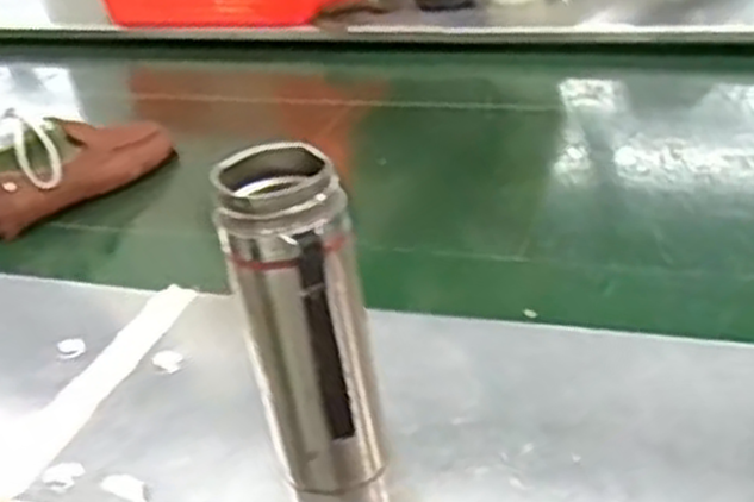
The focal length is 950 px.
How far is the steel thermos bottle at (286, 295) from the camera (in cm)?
54.6
